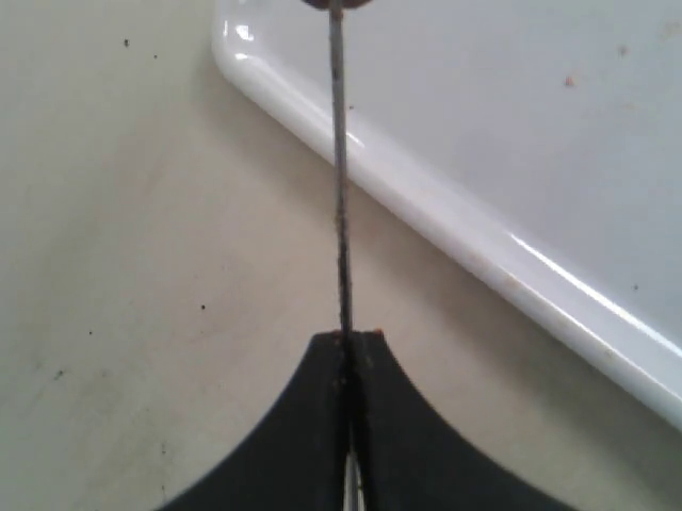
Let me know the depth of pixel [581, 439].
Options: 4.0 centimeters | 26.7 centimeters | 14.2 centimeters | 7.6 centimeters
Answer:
14.2 centimeters
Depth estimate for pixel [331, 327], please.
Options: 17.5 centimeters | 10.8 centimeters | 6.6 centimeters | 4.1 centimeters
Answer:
17.5 centimeters
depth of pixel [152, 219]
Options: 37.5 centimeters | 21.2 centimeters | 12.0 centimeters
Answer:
21.2 centimeters
